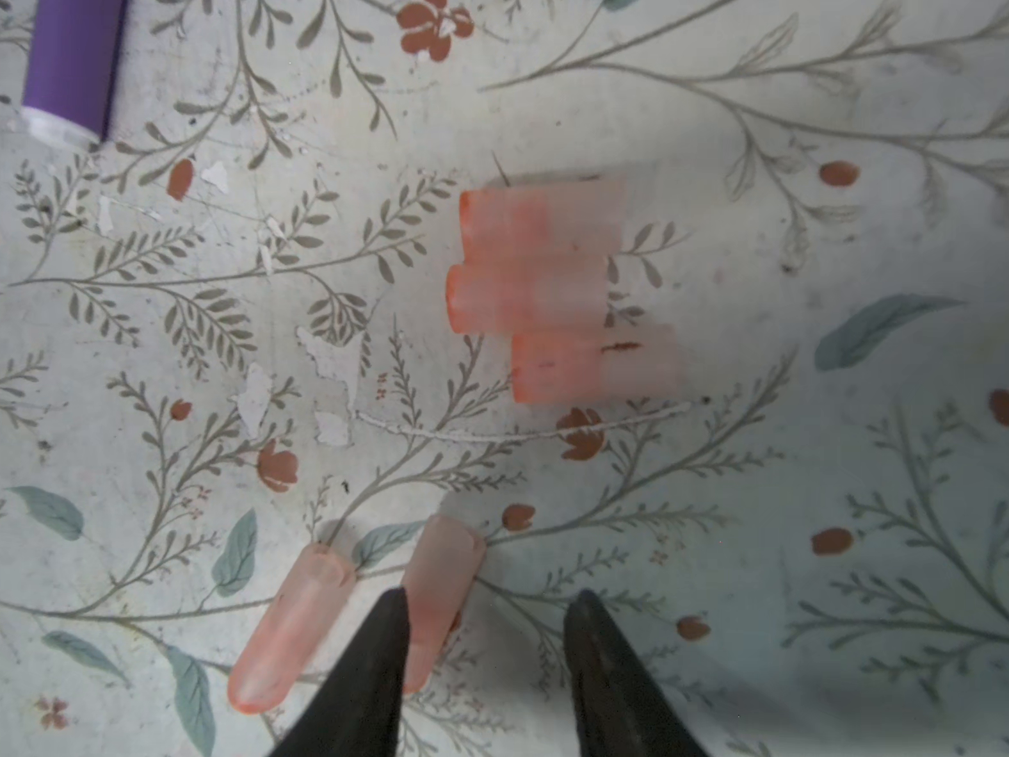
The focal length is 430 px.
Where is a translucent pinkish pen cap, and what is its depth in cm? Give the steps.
Position in the image: (318, 583)
Endpoints: (263, 616), (316, 648)
Size in the image = √((316 - 263)² + (648 - 616)²) = 62 px
Physical size ≈ 1.5 cm
Distance from the camera = focal length × physical size / size in the image = 430 × 1.5 / 62 = 10.4 cm
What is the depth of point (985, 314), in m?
0.09
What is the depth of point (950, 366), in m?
0.09
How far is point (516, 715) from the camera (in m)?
0.11
